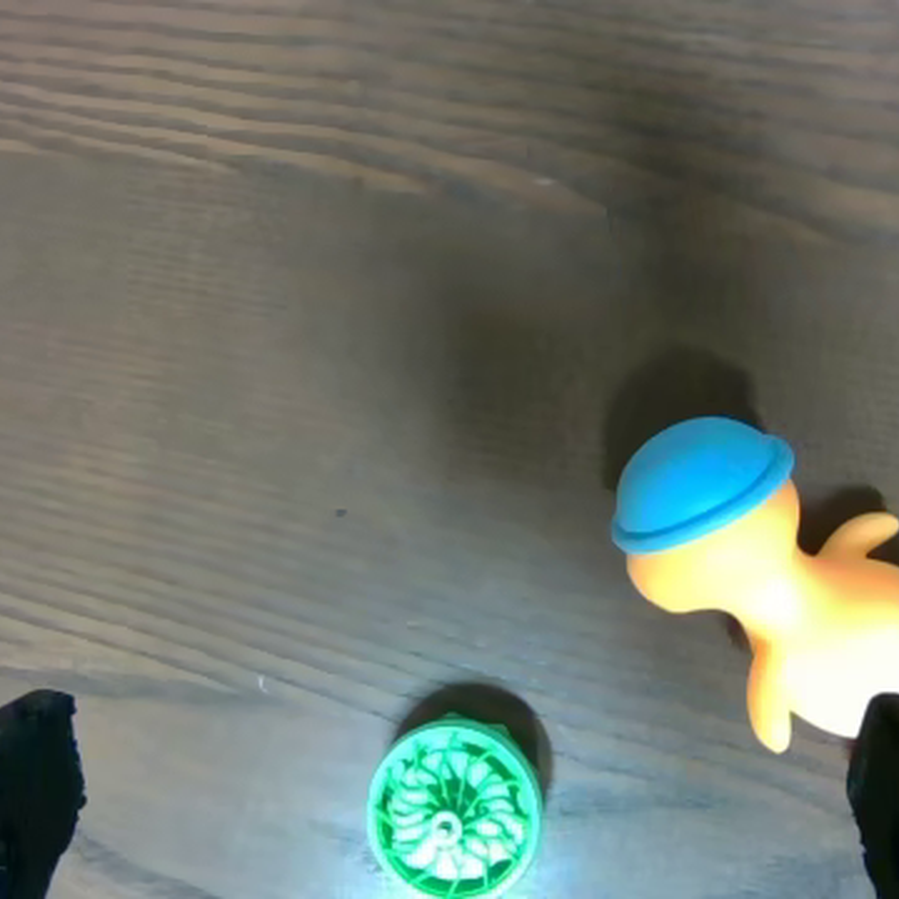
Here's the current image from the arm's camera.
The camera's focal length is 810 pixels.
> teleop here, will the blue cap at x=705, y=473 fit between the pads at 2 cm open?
No.
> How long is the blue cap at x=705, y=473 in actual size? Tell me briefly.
My estimate is 4.7 cm.
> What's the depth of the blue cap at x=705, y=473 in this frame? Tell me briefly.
It's roughly 21.3 cm from the lens.
